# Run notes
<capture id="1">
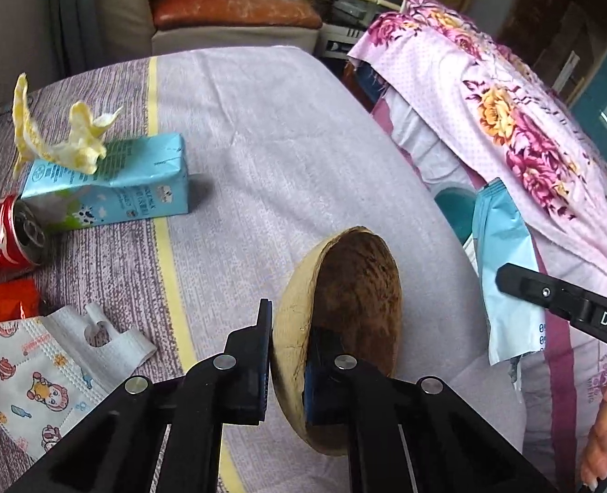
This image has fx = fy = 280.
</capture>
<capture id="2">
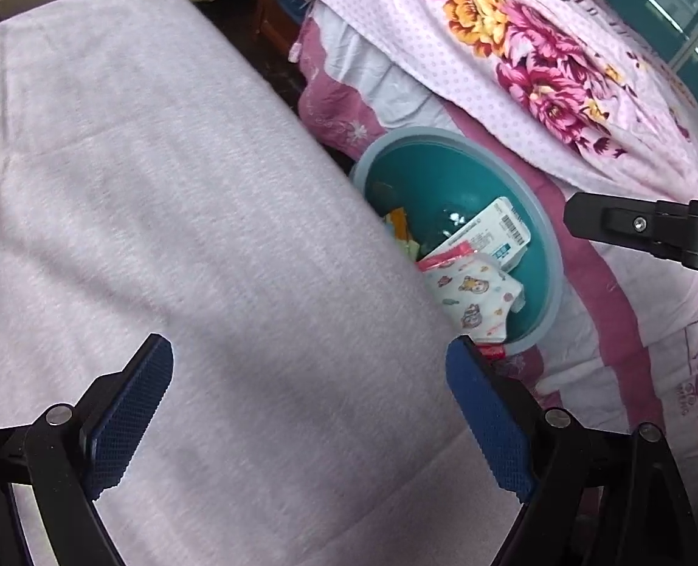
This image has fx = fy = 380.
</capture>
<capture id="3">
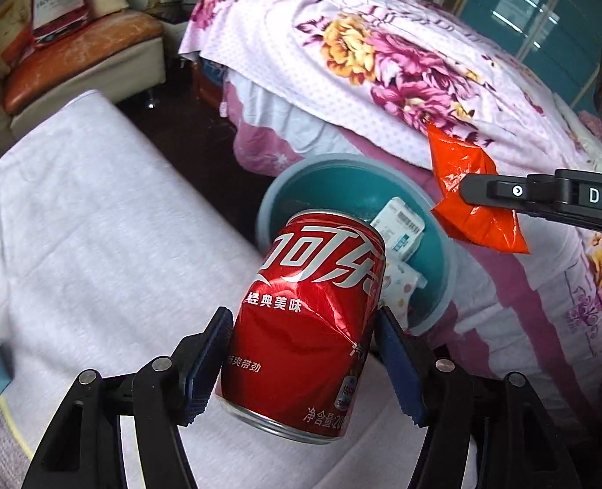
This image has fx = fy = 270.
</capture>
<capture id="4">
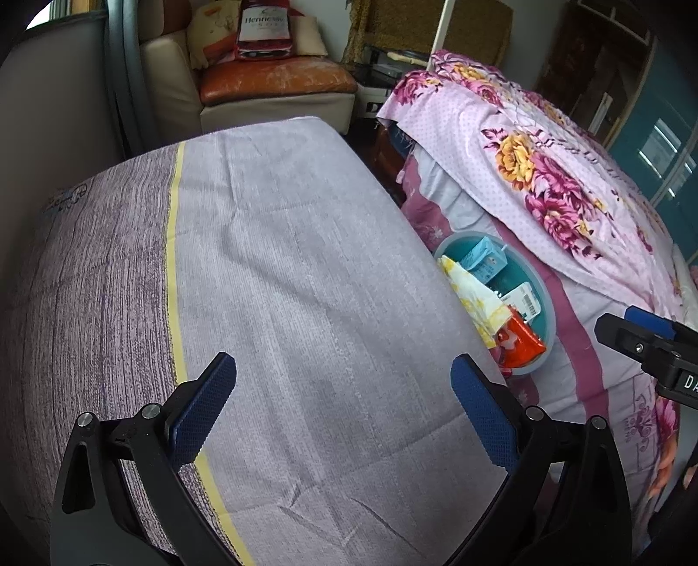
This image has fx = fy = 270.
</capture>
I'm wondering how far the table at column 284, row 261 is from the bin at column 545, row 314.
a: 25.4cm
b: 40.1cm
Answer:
b
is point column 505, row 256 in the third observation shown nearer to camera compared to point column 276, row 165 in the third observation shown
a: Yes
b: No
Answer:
a
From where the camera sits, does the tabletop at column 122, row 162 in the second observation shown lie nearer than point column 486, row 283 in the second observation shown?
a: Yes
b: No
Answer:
a
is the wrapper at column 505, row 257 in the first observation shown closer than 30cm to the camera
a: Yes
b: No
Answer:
a
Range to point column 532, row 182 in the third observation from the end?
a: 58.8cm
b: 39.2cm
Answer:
b
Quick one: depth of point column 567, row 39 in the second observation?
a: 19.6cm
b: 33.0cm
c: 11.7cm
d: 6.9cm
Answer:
b
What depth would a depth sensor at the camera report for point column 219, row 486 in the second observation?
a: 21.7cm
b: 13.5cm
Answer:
b
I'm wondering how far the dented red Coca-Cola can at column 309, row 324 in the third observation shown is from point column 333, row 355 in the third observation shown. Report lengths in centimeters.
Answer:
1.4cm
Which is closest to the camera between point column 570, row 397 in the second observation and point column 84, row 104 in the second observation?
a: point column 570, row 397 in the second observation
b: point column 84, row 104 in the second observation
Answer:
b
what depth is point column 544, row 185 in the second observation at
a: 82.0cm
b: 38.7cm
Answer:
b
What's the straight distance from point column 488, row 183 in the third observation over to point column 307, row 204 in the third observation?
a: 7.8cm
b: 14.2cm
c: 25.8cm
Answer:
c
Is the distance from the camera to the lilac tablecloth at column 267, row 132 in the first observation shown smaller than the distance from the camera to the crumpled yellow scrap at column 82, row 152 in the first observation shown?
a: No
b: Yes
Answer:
a
